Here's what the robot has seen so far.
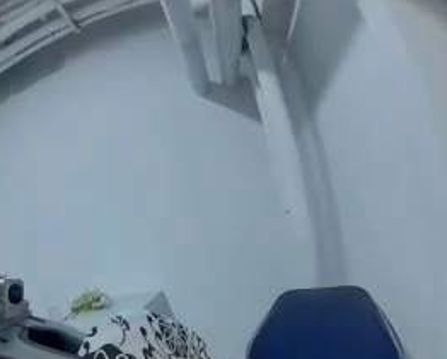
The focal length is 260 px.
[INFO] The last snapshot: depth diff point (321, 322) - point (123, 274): -85.7 centimetres
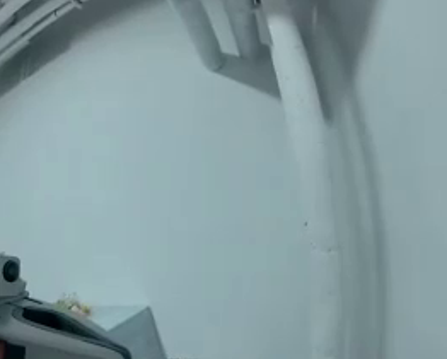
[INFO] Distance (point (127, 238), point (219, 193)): 56.3 centimetres
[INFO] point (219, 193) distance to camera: 126.5 centimetres
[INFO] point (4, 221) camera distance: 158.0 centimetres
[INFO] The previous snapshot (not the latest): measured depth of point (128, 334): 16.2 centimetres
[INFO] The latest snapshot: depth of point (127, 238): 131.5 centimetres
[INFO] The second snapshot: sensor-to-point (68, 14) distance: 184.2 centimetres
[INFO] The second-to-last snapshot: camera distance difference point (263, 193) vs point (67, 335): 145.0 centimetres
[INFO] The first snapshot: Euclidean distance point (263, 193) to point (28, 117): 197.4 centimetres
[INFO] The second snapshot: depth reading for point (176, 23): 154.1 centimetres
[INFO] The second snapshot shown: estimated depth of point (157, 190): 133.5 centimetres
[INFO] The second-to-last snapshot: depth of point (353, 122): 91.4 centimetres
